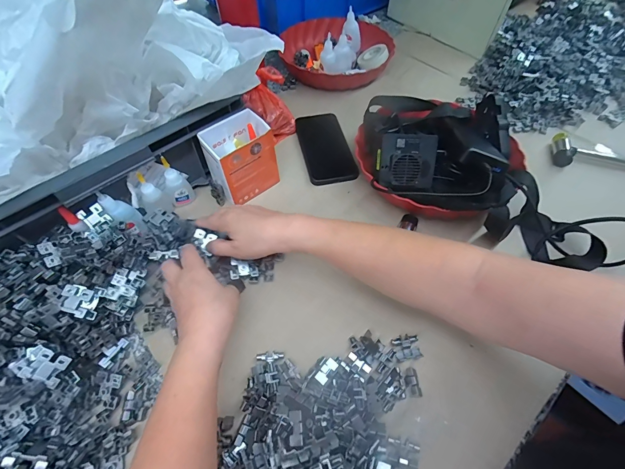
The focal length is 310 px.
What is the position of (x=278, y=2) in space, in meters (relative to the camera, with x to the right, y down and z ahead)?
(-0.075, -0.516, 0.691)

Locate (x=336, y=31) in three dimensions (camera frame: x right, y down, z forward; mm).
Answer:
(59, -494, 757)

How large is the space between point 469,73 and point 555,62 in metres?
0.156

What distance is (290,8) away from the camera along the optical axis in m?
0.715

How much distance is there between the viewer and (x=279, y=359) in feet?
1.112

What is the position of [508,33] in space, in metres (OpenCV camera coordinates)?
(0.425, -0.435, 0.674)

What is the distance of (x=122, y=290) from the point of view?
35.4 centimetres

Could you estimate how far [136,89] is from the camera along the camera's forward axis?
1.167 feet

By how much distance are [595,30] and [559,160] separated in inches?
16.88

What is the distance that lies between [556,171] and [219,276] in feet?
1.941

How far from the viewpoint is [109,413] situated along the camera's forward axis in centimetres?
30.9

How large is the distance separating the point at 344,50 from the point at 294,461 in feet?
2.191

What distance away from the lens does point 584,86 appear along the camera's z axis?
24.30 inches

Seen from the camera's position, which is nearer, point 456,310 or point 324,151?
point 456,310

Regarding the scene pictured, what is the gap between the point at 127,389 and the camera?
1.060 ft

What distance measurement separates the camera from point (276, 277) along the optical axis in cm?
40.6

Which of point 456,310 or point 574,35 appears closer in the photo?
point 456,310

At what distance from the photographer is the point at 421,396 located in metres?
0.322

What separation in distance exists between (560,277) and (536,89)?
49.1 centimetres

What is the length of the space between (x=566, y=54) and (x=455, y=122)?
407 mm

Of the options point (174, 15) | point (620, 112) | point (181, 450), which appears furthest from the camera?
point (620, 112)

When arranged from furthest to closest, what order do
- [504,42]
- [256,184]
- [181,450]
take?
[504,42], [256,184], [181,450]

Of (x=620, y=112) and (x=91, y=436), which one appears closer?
(x=91, y=436)
